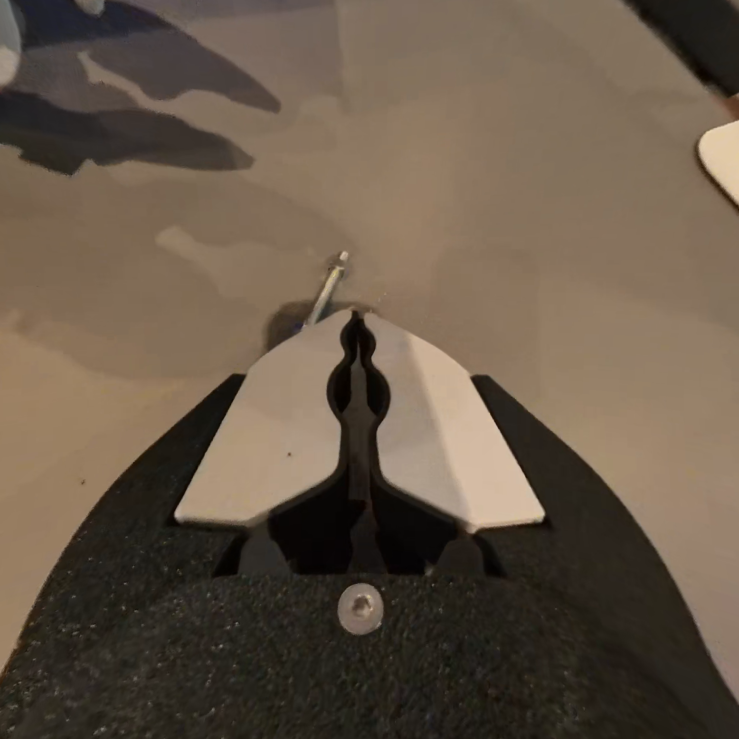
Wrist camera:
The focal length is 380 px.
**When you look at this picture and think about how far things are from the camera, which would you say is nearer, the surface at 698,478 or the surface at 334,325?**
the surface at 334,325

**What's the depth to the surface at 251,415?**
83 millimeters

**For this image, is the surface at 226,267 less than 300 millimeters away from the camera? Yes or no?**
yes

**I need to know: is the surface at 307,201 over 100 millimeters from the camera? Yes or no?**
yes

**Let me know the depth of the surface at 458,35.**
234 millimeters

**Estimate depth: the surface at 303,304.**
161 millimeters

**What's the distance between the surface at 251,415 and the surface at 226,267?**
100 millimeters

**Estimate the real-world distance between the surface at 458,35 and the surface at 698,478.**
283 millimeters

